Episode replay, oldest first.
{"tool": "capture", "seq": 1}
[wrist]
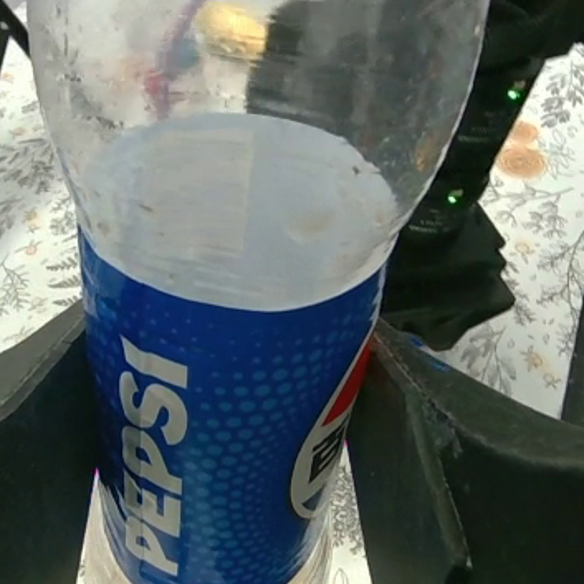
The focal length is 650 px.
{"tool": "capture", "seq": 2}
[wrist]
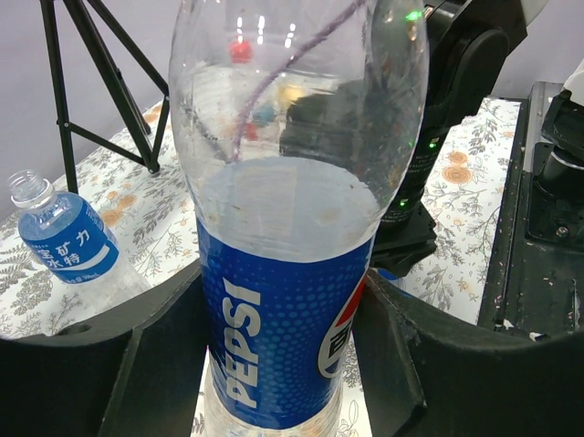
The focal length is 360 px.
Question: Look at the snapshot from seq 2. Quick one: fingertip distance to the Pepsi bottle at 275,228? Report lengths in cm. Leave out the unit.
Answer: 7.0

